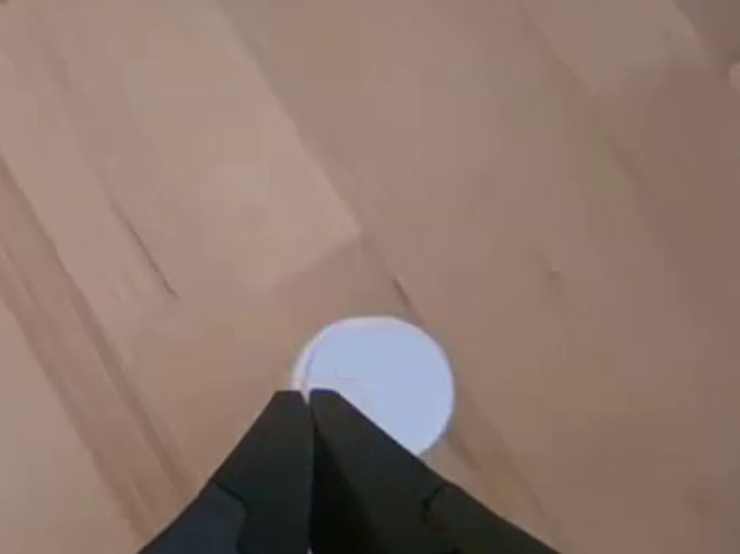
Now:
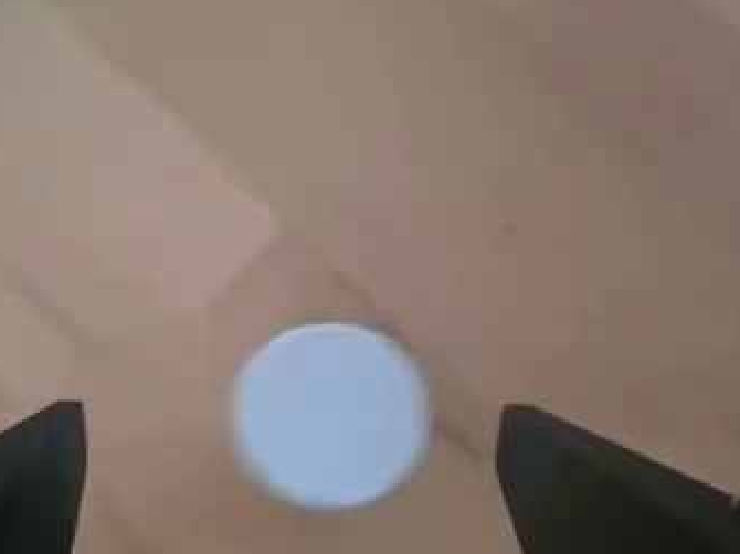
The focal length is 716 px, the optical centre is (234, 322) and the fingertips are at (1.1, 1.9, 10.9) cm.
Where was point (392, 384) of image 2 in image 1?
[439, 381]
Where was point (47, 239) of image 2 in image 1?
[160, 195]
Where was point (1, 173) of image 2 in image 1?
[132, 127]
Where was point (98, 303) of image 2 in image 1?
[191, 261]
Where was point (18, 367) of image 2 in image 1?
[112, 300]
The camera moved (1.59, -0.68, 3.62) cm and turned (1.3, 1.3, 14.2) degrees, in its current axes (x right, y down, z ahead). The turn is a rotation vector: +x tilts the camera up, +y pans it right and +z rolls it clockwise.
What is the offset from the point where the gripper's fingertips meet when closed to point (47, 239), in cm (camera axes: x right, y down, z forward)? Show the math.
Match in image 1: (160, 195)
Lens distortion: small
Without the rotation = (160, 195) rotated by (-1.3, -1.3, -14.2) degrees = (117, 235)
Disparity in x = 117 - 47 = 70 px
Pixels from centre = 117 - 234 = -117 px
Depth = (focal length * move right - pixels from centre * move ahead) / disparity = (716 * 1.59 - (-117) * 3.62) / 70 = (1138.44 - (-423.54)) / 70 = 1561.98 / 70 = 22.3 cm
Right of the camera = (x - centre x) * depth / focal length = (47 - 234) * 22.3 / 716 = -5.8 cm
Down from the camera = (y - centre y) * depth / focal length = (239 - 322) * 22.3 / 716 = -2.6 cm
From the fingertips = (right, down, depth) - fingertips = (-5.8, -2.6, 22.3) - (1.1, 1.9, 10.9) = (-6.9, -4.5, 11.4) cm
Is that point where the fingertips would close? no
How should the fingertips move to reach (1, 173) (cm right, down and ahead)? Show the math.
Match in image 1: (132, 127)
Lens distortion: small
Without the rotation = (132, 127) rotated by (-1.3, -1.3, -14.2) degrees = (73, 176)
Disparity in x = 73 - 1 = 72 px
Pixels from centre = 73 - 234 = -161 px
Depth = (focal length * move right - pixels from centre * move ahead) / disparity = (716 * 1.59 - (-161) * 3.62) / 72 = (1138.44 - (-582.82)) / 72 = 1721.26 / 72 = 23.9 cm
Right of the camera = (x - centre x) * depth / focal length = (1 - 234) * 23.9 / 716 = -7.8 cm
Down from the camera = (y - centre y) * depth / focal length = (173 - 322) * 23.9 / 716 = -5.0 cm
From the fingertips = (right, down, depth) - fingertips = (-7.8, -5.0, 23.9) - (1.1, 1.9, 10.9) = (-8.9, -6.9, 13.0) cm
Is that point where the fingertips would close? no
